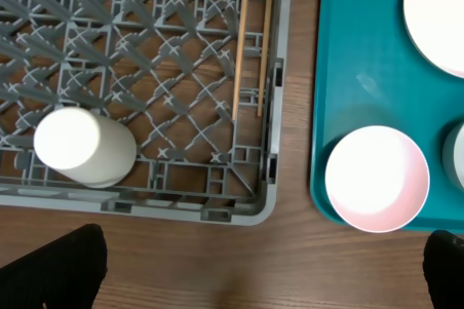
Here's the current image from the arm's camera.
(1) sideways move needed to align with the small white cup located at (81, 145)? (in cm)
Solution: About 16.1 cm to the left.
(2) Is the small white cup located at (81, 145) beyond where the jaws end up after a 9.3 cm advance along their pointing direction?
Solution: yep
